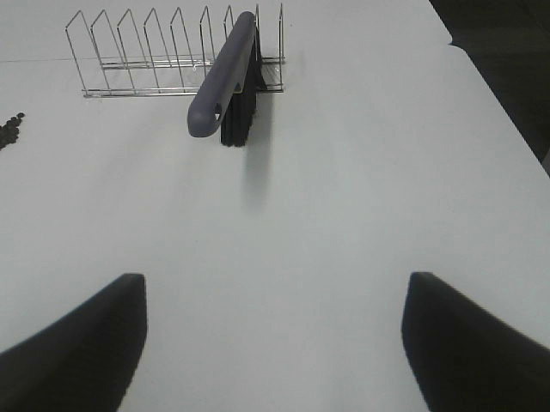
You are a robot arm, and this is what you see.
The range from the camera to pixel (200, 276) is 16.6 in.
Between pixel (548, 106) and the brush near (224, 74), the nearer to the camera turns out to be the brush near (224, 74).
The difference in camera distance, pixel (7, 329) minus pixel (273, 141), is -7.0 in.
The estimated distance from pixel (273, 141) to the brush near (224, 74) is 5.3 in.
